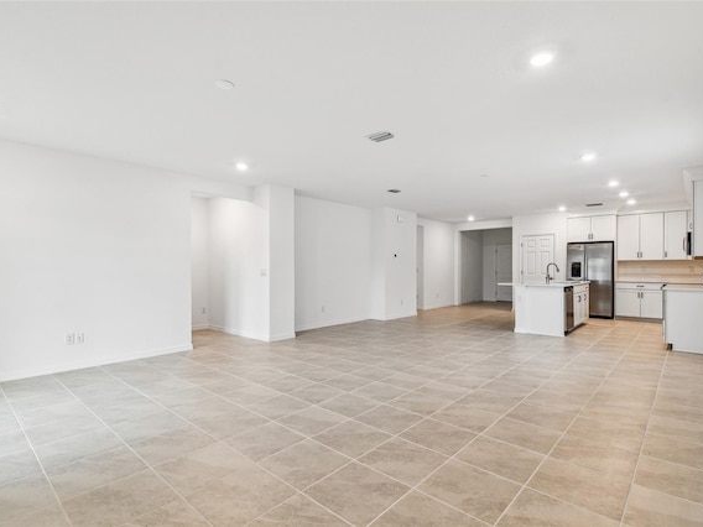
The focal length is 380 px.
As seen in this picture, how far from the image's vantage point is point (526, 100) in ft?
10.0

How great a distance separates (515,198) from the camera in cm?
766

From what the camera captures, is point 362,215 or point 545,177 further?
point 362,215

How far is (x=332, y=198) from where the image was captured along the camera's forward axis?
304 inches

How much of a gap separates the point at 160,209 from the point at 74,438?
342 cm

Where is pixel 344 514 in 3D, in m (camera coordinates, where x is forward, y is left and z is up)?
(1.93, 0.03, -1.28)

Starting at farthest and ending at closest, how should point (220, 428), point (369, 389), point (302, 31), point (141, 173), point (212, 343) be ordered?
point (212, 343) > point (141, 173) > point (369, 389) > point (220, 428) > point (302, 31)

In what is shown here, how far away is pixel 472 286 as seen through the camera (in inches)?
513

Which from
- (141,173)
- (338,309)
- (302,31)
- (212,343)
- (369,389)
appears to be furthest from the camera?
(338,309)

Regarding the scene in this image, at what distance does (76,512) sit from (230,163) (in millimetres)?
4098

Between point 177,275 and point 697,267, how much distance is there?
35.5 ft

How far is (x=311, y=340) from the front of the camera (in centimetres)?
648

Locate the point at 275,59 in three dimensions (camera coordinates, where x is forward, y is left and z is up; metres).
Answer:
(2.48, 0.50, 1.33)

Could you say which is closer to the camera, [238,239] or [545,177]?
[545,177]

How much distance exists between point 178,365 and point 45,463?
7.96ft

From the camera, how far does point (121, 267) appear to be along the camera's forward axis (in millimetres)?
5062

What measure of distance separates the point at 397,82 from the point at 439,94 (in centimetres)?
40

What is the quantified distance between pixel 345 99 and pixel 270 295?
13.3ft

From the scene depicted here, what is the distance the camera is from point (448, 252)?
1201cm

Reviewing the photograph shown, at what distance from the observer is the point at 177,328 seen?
223 inches

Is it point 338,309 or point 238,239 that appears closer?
point 238,239

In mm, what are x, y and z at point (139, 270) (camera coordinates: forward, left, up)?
(5230, 2932, -94)

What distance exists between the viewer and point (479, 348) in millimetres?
5832
